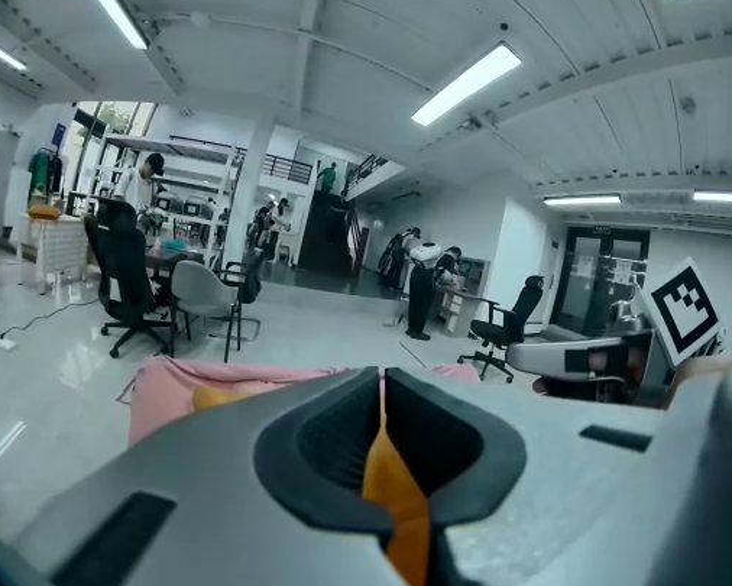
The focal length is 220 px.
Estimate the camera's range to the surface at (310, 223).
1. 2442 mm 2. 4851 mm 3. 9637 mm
2. 4851 mm
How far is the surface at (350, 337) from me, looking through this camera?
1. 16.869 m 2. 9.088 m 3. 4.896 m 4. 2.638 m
4. 2.638 m
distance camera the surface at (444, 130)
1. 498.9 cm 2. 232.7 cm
2. 232.7 cm
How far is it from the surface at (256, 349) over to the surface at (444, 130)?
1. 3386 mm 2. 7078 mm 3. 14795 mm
1. 3386 mm
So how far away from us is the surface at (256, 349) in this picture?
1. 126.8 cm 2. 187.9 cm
2. 187.9 cm
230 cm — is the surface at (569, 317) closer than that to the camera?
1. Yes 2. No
2. No
